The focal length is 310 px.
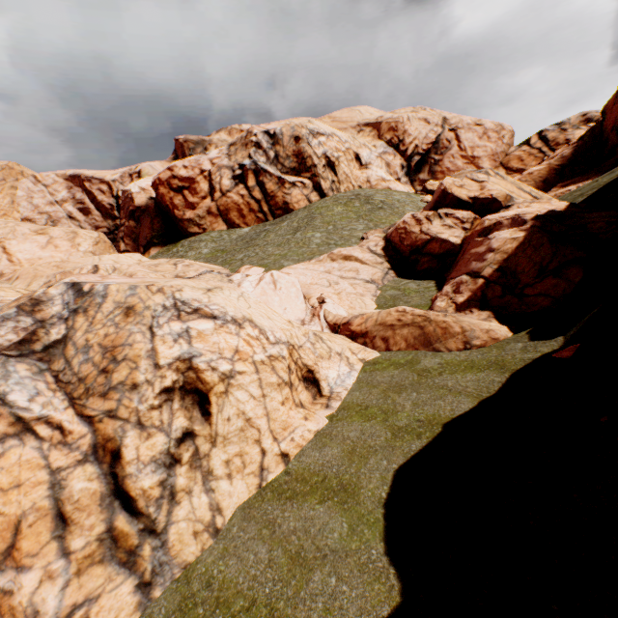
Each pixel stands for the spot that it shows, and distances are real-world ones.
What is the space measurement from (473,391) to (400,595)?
6.16 m

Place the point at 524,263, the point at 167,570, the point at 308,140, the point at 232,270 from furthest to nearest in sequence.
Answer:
the point at 308,140 > the point at 232,270 > the point at 524,263 > the point at 167,570

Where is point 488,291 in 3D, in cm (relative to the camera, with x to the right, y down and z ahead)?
(873, -87, 1505)

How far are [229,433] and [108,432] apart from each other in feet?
9.74

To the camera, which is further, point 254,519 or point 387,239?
point 387,239

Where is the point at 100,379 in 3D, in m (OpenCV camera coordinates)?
(-5.40, 1.84, 8.02)

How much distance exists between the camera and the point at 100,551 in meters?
6.80

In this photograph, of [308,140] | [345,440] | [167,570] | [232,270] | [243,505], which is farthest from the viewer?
[308,140]

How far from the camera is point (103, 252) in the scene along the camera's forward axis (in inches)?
1515

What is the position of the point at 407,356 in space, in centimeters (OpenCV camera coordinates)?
(414, 202, 1306)

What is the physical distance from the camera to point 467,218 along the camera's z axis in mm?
21938

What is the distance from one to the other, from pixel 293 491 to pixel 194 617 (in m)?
3.14

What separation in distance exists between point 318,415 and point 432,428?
3.74 meters

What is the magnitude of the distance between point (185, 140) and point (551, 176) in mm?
62975

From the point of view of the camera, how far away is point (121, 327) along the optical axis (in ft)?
28.6

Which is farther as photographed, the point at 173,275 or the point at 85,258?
the point at 85,258

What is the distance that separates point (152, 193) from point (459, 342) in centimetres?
5731

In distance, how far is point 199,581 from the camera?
7020mm

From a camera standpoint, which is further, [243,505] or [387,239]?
[387,239]

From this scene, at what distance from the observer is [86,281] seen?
10.1 m

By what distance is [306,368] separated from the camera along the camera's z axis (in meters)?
11.7

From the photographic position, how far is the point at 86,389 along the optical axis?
803 cm

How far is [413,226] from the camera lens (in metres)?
23.2
